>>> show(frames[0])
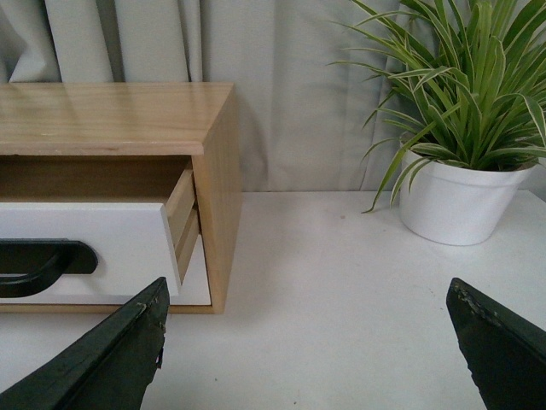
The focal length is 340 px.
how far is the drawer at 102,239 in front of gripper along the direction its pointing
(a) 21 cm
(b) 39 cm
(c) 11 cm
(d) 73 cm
(c)
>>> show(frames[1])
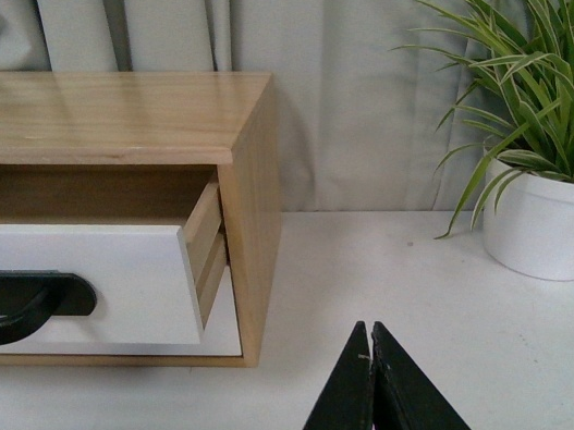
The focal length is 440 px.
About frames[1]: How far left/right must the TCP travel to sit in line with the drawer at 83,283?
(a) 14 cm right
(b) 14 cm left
(b)
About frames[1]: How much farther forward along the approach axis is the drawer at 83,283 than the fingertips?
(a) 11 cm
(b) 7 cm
(a)
